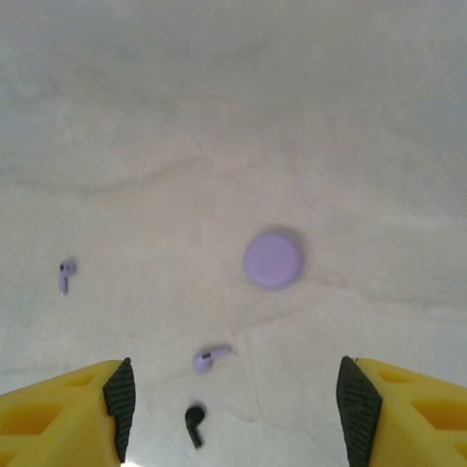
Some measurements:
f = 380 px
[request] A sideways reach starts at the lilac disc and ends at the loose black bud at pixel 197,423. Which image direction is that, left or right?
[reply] left
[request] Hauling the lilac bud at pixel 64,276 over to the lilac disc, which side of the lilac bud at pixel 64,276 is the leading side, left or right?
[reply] right
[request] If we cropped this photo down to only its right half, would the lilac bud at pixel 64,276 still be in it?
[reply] no
